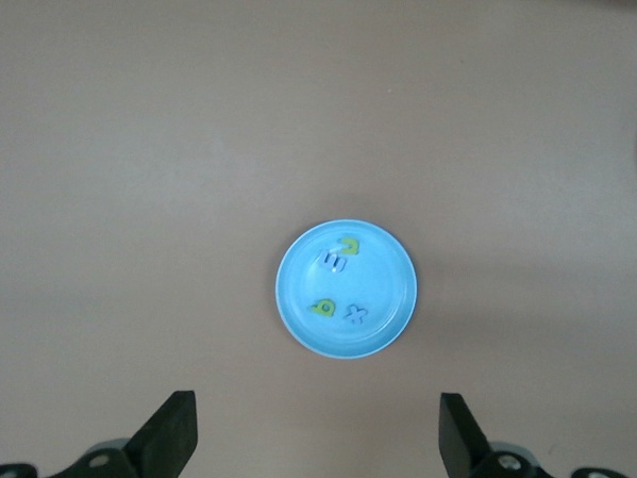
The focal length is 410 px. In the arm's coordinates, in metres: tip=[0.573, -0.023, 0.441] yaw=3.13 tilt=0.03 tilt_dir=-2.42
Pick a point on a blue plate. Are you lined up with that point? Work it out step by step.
Blue plate: at (346, 277)
Spot straight below the gripper: (330, 282)
Error right in the picture ~ 0.023 m
Error up in the picture ~ 0.007 m
Picture right, in the arm's axes = (cos(yaw), sin(yaw)) = (cos(3.13), sin(3.13)) = (-1.000, 0.012)
Picture up, in the arm's axes = (-sin(yaw), cos(yaw)) = (-0.012, -1.000)
Move = error right * picture right + error up * picture up = 0.023 * (-1.000, 0.012) + 0.007 * (-0.012, -1.000) = (-0.023, -0.007) m
Goal = tip + move = (0.573, -0.023) + (-0.023, -0.007) = (0.550, -0.030) m
Distance to move = sqrt((-0.023)**2 + (-0.007)**2) = 0.024 m
Lined up (within 0.02 m)? 0.024 >= 0.02, so no
